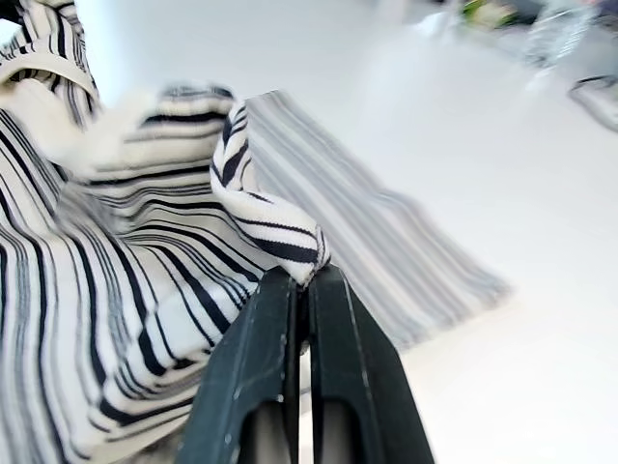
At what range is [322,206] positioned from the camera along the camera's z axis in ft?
0.802

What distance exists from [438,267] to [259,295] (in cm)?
17.6

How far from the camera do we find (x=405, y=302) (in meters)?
0.193

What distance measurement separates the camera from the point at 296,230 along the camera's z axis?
0.082 meters

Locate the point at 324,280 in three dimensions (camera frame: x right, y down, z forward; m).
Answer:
(0.005, 0.008, 0.077)

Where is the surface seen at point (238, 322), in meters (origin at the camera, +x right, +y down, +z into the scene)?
(-0.016, 0.017, 0.068)

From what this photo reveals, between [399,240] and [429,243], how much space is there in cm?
2.3

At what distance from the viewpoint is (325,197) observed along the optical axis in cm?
25.2

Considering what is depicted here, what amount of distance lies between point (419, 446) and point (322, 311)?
31mm

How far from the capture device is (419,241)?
22.7 centimetres

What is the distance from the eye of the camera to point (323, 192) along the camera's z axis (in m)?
0.255

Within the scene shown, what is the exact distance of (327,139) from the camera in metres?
0.308

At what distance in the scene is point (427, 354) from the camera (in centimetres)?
17.2

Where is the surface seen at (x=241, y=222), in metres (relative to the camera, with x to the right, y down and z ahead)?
(-0.019, -0.008, 0.083)

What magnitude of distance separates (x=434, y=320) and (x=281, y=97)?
1.015ft

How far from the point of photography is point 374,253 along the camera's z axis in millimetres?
216

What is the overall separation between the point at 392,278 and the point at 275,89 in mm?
296

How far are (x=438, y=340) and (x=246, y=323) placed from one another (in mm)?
151
